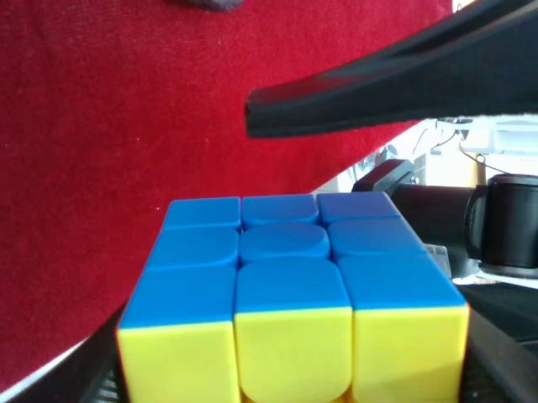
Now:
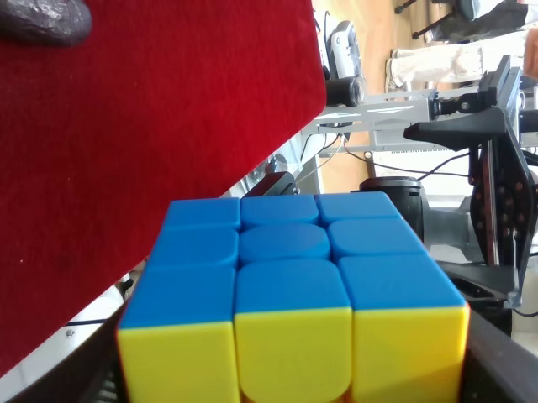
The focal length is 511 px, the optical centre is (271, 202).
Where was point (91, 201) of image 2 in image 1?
[222, 163]
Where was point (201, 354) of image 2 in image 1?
moved
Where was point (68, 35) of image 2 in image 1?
[224, 1]
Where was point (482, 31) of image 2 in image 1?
out of view
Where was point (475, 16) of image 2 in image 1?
out of view
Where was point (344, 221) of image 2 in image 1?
moved
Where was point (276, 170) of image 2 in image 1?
[390, 159]
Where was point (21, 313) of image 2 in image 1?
hidden
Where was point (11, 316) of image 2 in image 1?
[144, 258]
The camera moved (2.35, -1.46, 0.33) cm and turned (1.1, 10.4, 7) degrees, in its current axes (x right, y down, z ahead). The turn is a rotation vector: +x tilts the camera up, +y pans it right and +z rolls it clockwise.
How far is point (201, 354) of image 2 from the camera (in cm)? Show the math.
In image 1: it moved, so can't triangulate
Depth by eye ≈ 7.4 cm
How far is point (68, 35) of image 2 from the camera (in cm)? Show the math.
In image 1: (224, 1)
Lens distortion: small
With the camera's turn undone = (224, 1) rotated by (-1.1, -10.4, -7) degrees = (104, 18)
Shift in x = 104 - 68 = 36 px
Pixels from centre = 104 - 271 = -167 px
Depth = (focal length · move right - pixels from centre · move ahead) / shift = (511 · 2.35 - (-167) · 0.33) / 36 = (1200.85 - (-55.11)) / 36 = 1255.96 / 36 = 34.9 cm
